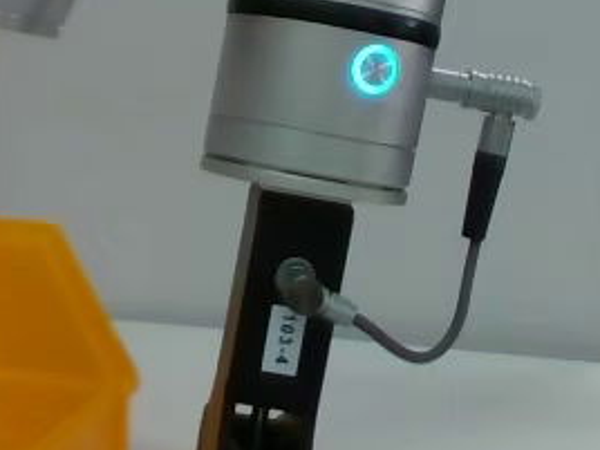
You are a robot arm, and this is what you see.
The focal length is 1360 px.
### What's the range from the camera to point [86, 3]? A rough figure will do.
approx. 33 inches

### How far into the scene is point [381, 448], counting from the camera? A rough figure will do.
approx. 25 inches

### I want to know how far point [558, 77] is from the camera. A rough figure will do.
approx. 31 inches

